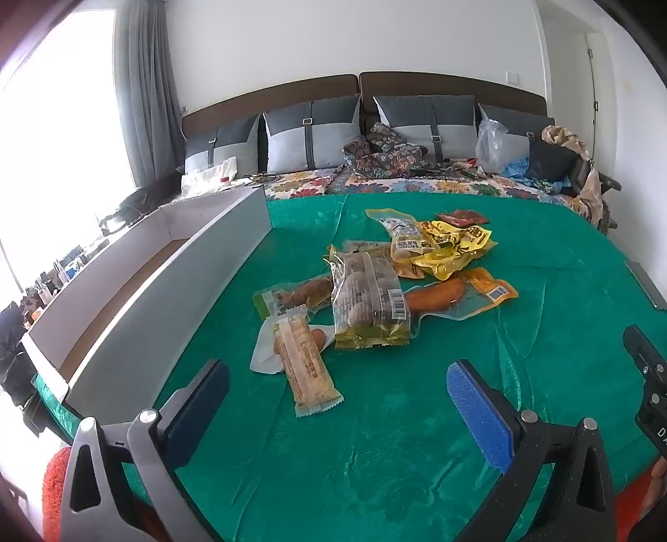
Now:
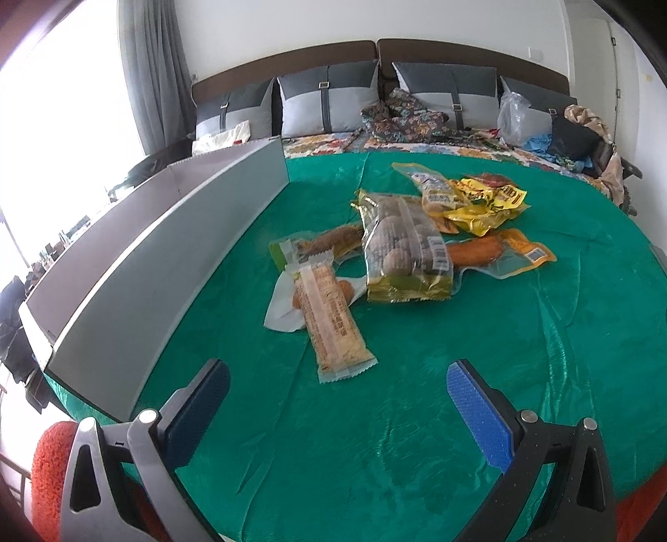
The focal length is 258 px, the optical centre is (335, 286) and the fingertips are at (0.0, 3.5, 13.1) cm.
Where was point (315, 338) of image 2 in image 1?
[292, 380]
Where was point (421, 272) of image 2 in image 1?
[381, 322]
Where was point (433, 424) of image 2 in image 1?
[391, 450]
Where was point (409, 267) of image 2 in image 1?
[371, 319]
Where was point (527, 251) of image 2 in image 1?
[489, 290]
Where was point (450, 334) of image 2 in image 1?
[409, 374]
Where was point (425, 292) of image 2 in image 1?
[386, 339]
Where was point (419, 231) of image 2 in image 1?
[380, 285]
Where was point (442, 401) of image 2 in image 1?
[400, 430]
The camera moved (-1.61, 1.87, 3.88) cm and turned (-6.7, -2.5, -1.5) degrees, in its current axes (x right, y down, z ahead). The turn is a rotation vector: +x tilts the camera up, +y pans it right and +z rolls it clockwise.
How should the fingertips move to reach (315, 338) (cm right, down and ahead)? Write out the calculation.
Match in image 1: (292, 380)
Lens distortion: too large to triangulate
Estimated depth ≈ 19.2 cm
Right of the camera = (x - centre x) · depth / focal length = (315 - 335) · 19.2 / 258 = -1.5 cm
Down from the camera = (y - centre y) · depth / focal length = (338 - 286) · 19.2 / 258 = 3.9 cm
From the fingertips = (right, down, depth) - fingertips = (-1.5, 3.9, 19.2) - (0.0, 3.5, 13.1) = (-1.5, 0.4, 6.1) cm
Between the fingers? no
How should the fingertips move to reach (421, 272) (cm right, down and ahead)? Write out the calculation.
Match in image 1: (381, 322)
Lens distortion: too large to triangulate
Estimated depth ≈ 19.8 cm
Right of the camera ≈ 6.9 cm
Down from the camera ≈ -1.2 cm
From the fingertips = (right, down, depth) - fingertips = (6.9, -1.2, 19.8) - (0.0, 3.5, 13.1) = (6.9, -4.7, 6.7) cm
Between the fingers? no
